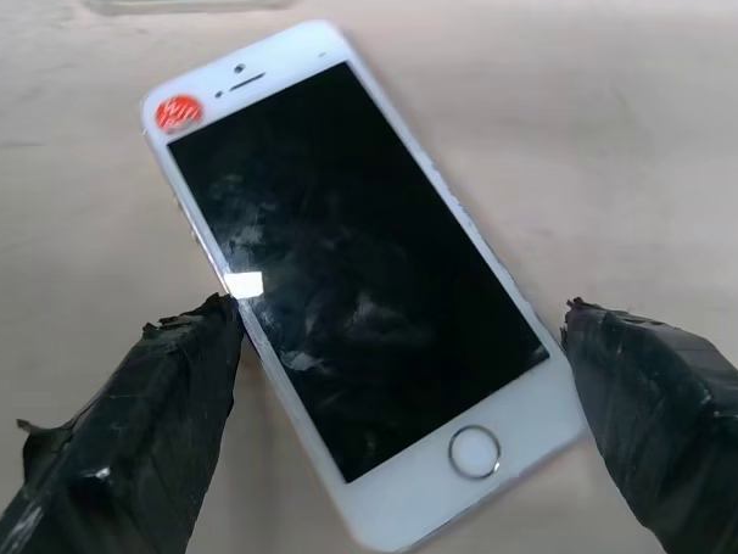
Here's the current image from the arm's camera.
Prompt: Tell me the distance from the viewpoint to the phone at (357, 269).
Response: 10.4 centimeters

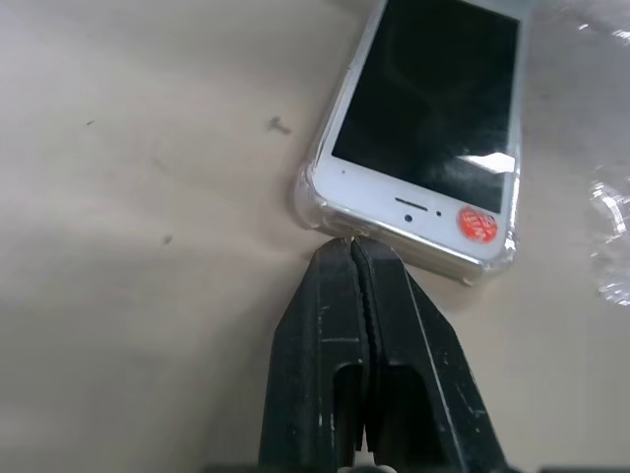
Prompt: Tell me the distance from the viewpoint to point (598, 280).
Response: 11.6 centimeters

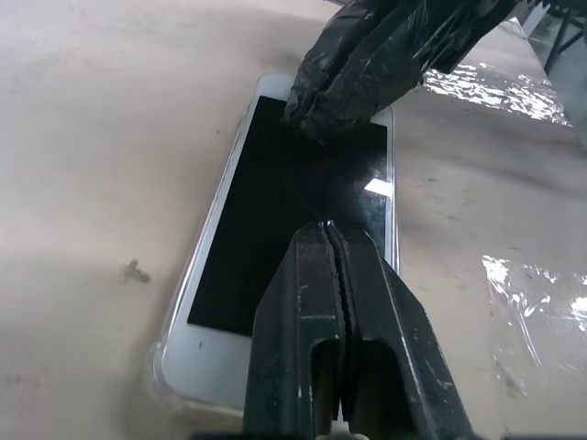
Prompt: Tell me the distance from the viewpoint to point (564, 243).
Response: 12.3 centimeters

